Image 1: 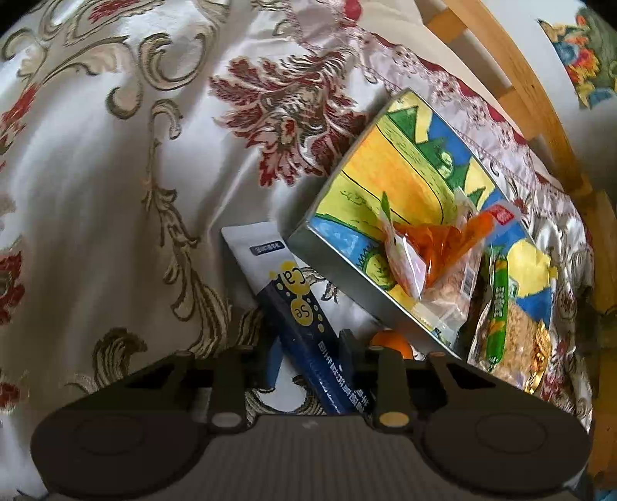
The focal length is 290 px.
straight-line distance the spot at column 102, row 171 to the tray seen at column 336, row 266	13.8 cm
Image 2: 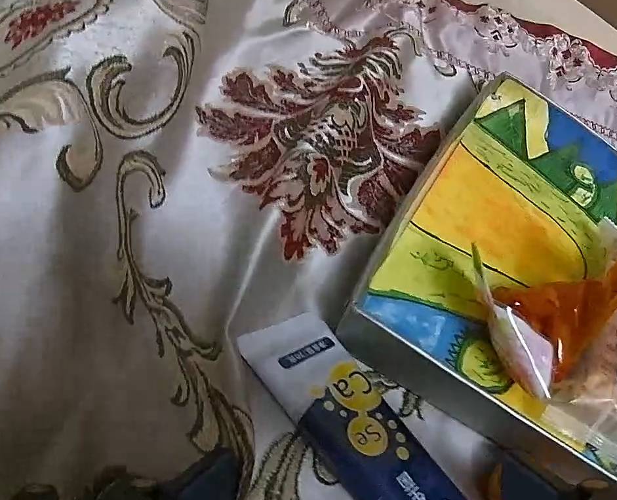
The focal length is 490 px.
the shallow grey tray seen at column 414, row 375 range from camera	19.3 cm
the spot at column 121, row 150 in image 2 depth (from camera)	19.4 cm
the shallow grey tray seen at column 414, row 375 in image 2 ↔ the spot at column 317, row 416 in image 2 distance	4.7 cm
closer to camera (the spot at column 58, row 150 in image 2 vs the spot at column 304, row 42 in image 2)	the spot at column 58, row 150 in image 2
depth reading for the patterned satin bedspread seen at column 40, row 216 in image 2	15.1 cm
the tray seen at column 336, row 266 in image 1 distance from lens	17.1 cm
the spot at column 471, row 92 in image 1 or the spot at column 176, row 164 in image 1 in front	the spot at column 176, row 164 in image 1
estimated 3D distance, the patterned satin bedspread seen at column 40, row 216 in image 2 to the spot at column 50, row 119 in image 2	3.9 cm
